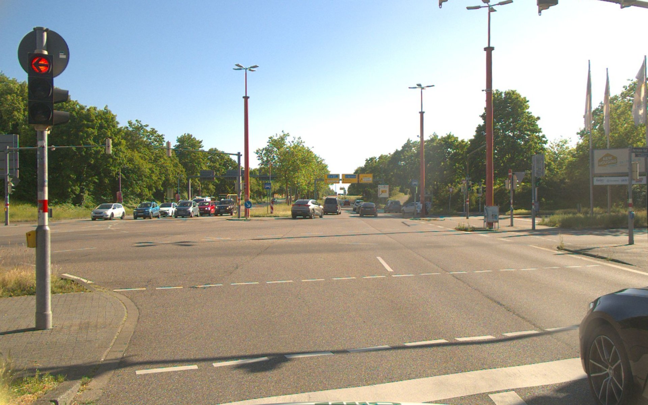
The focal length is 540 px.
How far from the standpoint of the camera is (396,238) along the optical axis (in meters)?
22.5

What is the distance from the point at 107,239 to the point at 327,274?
14.0 m

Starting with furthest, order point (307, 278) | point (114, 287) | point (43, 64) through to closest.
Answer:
point (307, 278) > point (114, 287) > point (43, 64)

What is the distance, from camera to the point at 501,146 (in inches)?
2488

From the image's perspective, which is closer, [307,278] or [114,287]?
[114,287]

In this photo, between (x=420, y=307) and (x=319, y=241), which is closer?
(x=420, y=307)

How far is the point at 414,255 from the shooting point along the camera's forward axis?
51.5ft

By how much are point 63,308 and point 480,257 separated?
36.3 feet

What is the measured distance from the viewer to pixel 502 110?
66.4 meters

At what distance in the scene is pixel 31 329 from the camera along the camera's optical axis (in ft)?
21.6

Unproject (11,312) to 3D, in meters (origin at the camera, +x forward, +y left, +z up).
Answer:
(7.74, 4.51, -1.53)

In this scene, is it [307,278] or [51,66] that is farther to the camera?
[307,278]

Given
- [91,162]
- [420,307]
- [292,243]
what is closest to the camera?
[420,307]

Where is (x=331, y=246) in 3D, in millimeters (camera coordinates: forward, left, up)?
(18542, -93, -1539)

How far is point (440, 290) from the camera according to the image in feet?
32.2

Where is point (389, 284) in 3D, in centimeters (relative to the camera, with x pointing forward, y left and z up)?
(1049, -117, -155)

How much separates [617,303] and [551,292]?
588 centimetres

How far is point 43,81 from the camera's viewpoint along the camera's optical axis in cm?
633

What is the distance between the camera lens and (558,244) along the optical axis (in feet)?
63.9

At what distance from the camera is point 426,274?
1193cm

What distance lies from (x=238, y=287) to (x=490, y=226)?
24.7 m

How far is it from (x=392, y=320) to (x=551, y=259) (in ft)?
31.2

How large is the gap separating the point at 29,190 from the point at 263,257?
54.7m
